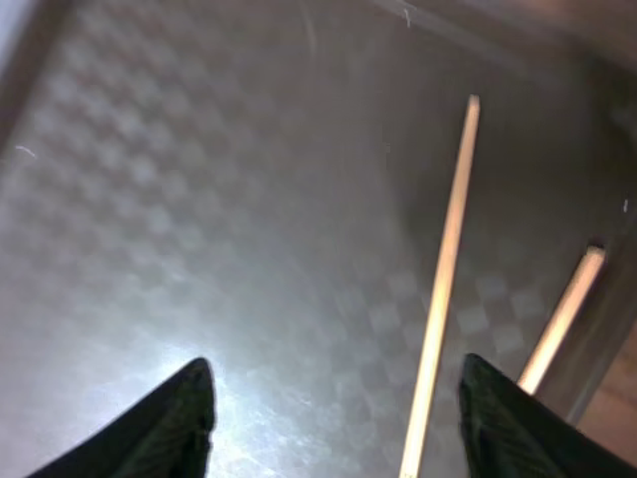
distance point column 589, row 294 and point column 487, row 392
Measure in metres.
0.142
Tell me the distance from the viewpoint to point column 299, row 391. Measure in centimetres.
20.3
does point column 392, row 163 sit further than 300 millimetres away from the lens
No
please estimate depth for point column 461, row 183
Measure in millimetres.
190
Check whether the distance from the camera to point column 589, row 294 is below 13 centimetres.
No
